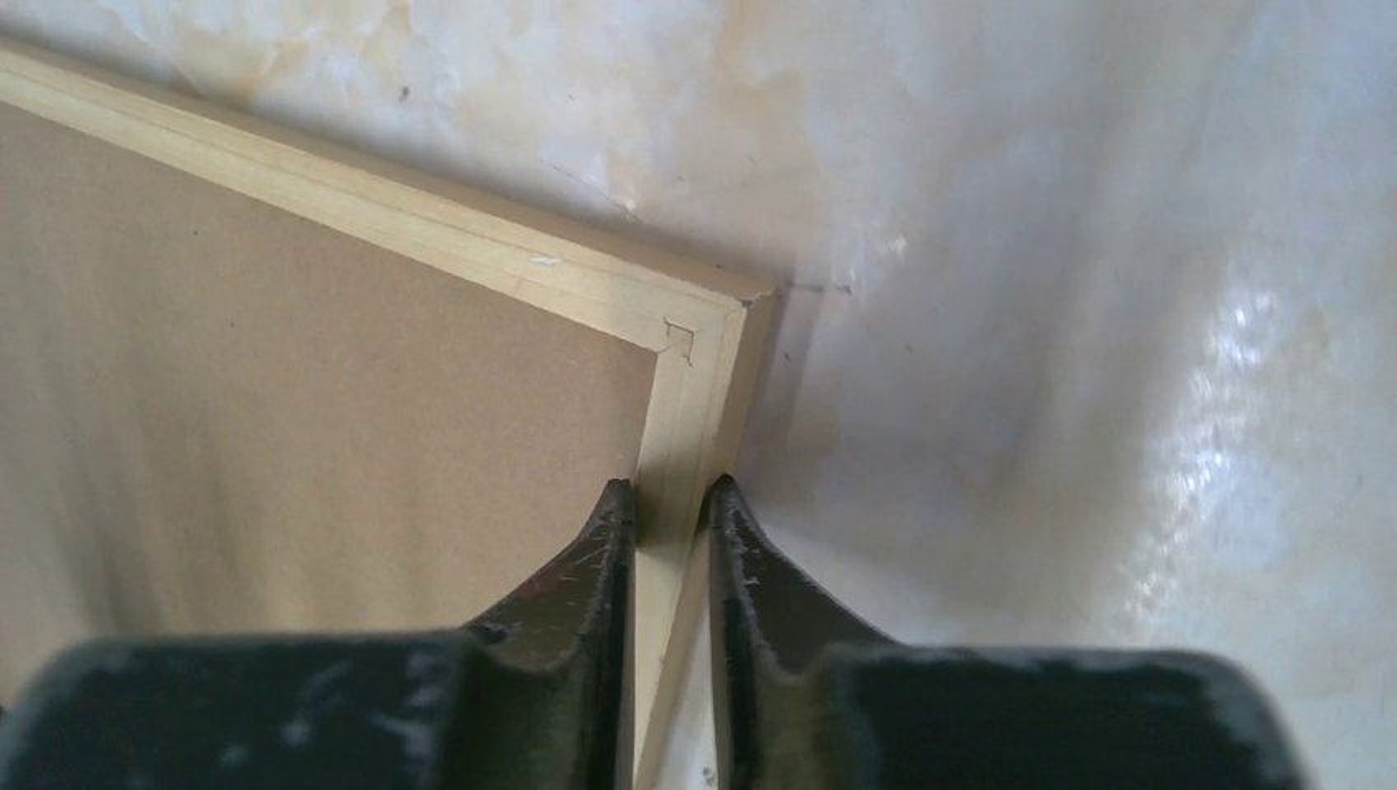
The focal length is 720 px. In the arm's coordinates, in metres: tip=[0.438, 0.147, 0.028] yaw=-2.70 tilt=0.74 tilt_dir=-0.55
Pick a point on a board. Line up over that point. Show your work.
Board: at (346, 366)
Where the gripper would land: (680, 498)
Offset right in the image: about -0.103 m
Offset up in the image: about 0.017 m
Image right, in the arm's axes = (cos(yaw), sin(yaw)) = (cos(-2.70), sin(-2.70)) = (-0.904, -0.427)
Image up, in the arm's axes = (-sin(yaw), cos(yaw)) = (0.427, -0.904)
Move = offset right * image right + offset up * image up = -0.103 * (-0.904, -0.427) + 0.017 * (0.427, -0.904) = (0.100, 0.029) m
New position = tip + move = (0.438, 0.147) + (0.100, 0.029) = (0.538, 0.176) m
Distance to move = sqrt(0.100^2 + 0.029^2) = 0.104 m
Lined up to begin with (within 0.02 m)? 0.104 >= 0.02, so no
